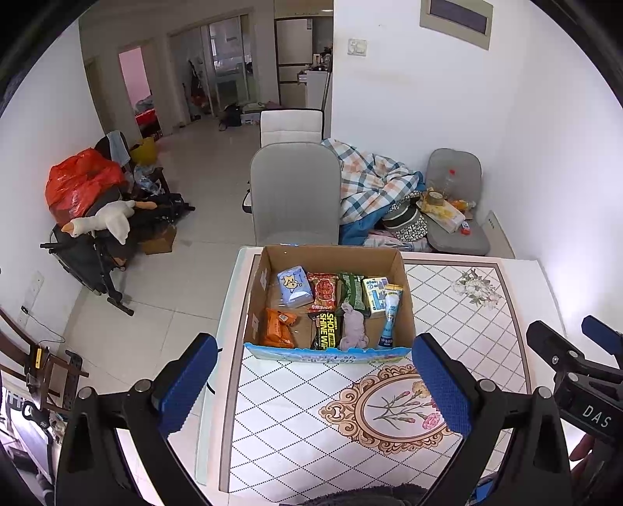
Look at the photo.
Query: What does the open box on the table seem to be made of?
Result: Cardboard
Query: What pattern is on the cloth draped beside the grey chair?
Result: Plaid checks
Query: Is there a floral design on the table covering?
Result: Yes, there is
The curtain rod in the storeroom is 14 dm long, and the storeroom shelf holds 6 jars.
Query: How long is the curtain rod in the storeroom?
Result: 14 dm
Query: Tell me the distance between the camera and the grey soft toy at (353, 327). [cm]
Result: Around 51.3 centimeters.
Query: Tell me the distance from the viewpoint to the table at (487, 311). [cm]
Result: Its depth is about 56.7 centimeters.
